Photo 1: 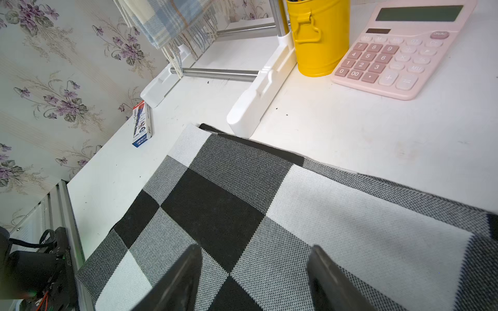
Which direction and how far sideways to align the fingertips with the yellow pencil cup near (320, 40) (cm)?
Right by 10.4 centimetres.
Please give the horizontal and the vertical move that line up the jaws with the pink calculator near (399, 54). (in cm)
Right by 20.7 centimetres, up by 9.7 centimetres.
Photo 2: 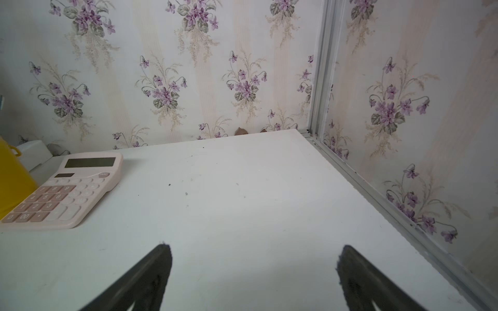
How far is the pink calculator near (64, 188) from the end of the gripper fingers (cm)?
37.7 centimetres.
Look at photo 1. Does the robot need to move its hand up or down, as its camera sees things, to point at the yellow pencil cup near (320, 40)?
Up.
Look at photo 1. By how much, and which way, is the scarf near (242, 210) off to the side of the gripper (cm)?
Left by 1.2 centimetres.
